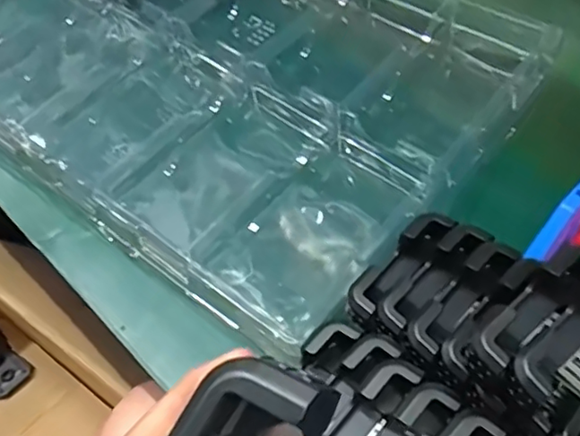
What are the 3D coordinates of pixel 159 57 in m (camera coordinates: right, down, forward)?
(-0.123, -0.150, 0.578)

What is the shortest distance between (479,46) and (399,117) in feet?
0.41

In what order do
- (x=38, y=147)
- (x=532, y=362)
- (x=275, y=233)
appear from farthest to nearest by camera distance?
(x=38, y=147) → (x=275, y=233) → (x=532, y=362)

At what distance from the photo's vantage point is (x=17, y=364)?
87.0 centimetres

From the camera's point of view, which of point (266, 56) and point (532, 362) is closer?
point (532, 362)

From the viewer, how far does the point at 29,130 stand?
53.3 cm

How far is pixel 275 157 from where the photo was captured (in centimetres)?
54.7

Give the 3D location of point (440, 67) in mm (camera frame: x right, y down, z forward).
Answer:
(147, -145, 584)

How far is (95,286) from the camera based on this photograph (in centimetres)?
50.7

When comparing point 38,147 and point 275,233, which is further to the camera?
point 38,147

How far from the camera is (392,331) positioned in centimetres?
35.2

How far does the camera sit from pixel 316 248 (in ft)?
1.55

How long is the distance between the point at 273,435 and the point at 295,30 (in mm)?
461

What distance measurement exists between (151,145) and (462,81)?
30.7 centimetres

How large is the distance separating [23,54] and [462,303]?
480 mm

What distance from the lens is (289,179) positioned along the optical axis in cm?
47.3

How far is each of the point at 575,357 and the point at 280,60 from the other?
1.246 feet

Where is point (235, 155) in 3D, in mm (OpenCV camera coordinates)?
(-48, -55, 537)

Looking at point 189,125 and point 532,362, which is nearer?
point 532,362

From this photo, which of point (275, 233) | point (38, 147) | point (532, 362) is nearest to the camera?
point (532, 362)

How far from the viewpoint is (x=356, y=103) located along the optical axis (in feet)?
1.69

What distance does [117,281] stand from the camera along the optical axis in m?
0.52

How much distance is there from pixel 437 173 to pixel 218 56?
0.854 feet
